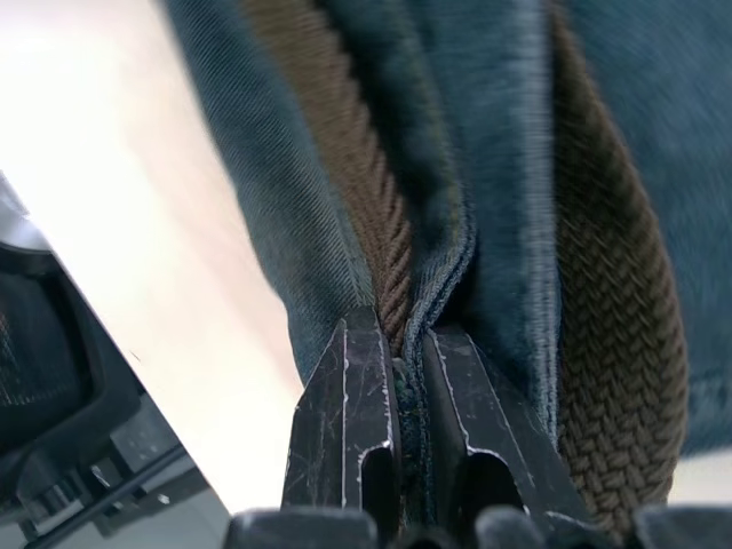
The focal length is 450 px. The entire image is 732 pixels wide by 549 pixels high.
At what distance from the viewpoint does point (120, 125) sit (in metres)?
0.147

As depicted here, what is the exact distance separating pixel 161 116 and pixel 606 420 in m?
0.149

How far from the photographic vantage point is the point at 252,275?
0.146 m

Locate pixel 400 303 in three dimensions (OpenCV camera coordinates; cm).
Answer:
(0.6, 0.6, 8.9)

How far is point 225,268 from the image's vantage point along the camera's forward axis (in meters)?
0.148

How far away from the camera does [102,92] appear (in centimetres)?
14.6

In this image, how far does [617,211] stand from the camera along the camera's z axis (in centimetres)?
8.4

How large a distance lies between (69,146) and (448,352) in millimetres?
151

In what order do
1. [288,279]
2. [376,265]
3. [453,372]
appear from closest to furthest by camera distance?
[453,372], [376,265], [288,279]

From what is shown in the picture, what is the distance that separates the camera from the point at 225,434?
0.158m

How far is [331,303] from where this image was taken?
0.369ft

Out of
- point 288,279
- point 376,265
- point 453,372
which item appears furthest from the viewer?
point 288,279

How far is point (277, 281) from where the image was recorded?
0.139 metres

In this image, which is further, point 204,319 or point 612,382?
point 204,319

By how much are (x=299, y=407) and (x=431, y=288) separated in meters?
0.035

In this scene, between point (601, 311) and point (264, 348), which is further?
point (264, 348)

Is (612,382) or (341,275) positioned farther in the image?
(341,275)

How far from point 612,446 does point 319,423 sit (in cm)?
5.4

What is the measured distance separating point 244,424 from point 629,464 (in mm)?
121

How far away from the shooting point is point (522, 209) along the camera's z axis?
0.270 ft

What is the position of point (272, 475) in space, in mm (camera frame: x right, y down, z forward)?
(-35, 72, 158)

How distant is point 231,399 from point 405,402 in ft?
0.318

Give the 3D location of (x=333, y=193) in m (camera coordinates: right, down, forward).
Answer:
(-0.009, -0.019, 0.110)
